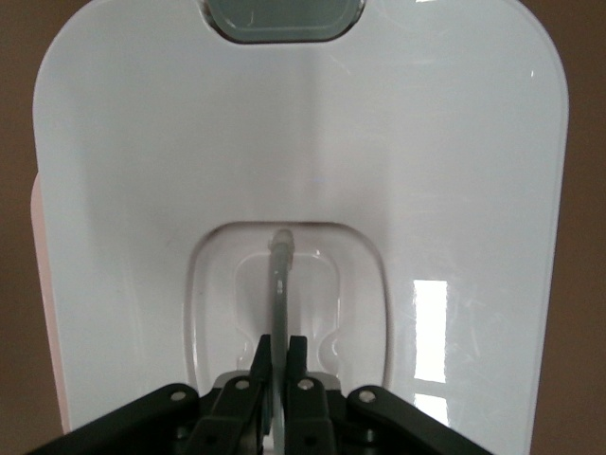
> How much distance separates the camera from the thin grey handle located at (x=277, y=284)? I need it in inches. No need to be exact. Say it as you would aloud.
six inches
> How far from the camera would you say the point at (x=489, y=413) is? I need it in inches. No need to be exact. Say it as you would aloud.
seven inches
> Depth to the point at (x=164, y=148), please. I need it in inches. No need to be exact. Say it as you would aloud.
six inches
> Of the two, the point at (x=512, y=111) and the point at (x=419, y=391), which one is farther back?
the point at (x=419, y=391)
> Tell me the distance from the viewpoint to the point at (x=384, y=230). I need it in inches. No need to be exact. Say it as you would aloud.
six inches
